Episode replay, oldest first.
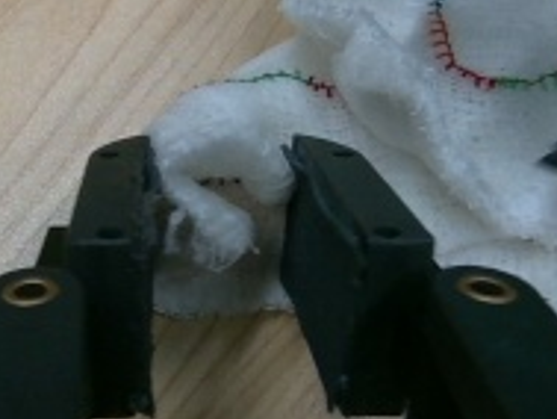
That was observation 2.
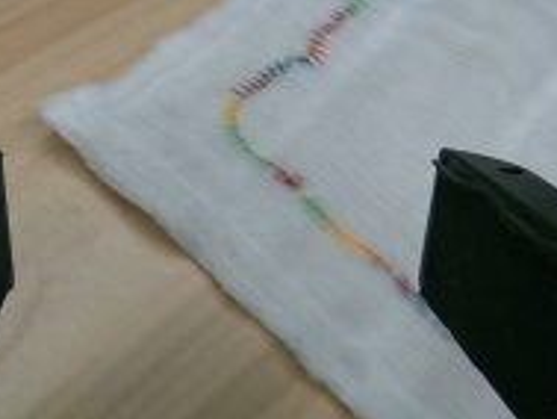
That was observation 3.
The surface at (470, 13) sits 205 millimetres from the camera.
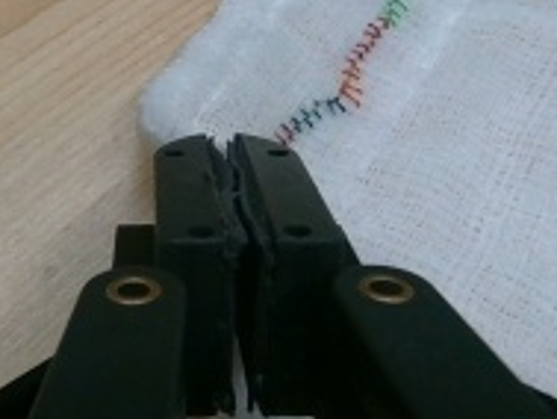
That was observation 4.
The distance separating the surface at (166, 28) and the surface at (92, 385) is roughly 91 millimetres.
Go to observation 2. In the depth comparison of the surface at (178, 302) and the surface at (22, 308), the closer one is the surface at (22, 308).
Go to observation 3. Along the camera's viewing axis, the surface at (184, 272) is 140 millimetres out.
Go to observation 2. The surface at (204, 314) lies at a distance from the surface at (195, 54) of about 56 millimetres.
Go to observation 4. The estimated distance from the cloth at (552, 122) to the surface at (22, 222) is 108 millimetres.
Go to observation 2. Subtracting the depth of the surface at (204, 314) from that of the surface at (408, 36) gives 26 millimetres.
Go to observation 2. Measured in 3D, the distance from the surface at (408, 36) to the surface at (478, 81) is 15 millimetres.
